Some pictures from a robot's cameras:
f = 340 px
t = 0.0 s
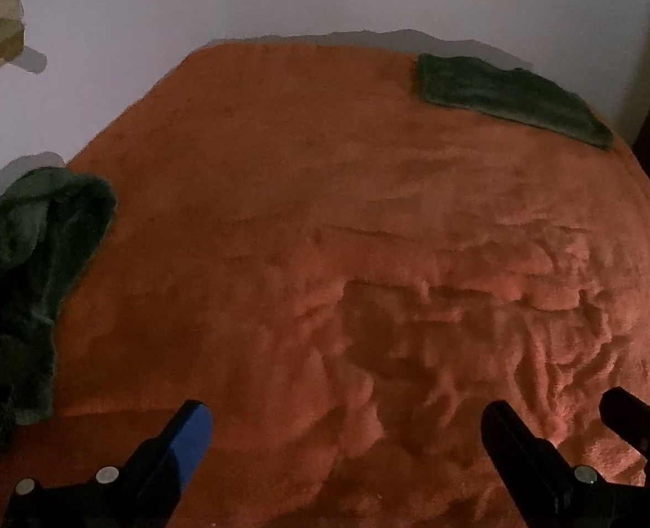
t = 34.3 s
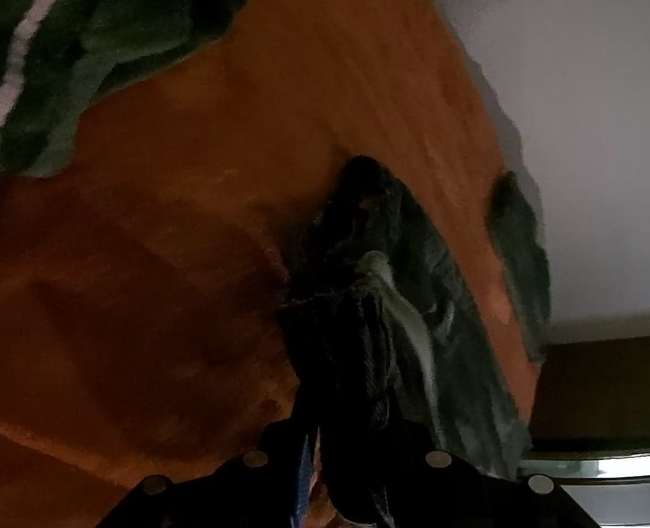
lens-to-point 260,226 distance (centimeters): 29.1
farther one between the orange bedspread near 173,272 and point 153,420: orange bedspread near 173,272
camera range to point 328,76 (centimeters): 39.6
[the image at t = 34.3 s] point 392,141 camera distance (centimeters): 47.3
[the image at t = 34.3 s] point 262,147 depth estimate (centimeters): 30.8
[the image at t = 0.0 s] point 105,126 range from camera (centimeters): 71.3
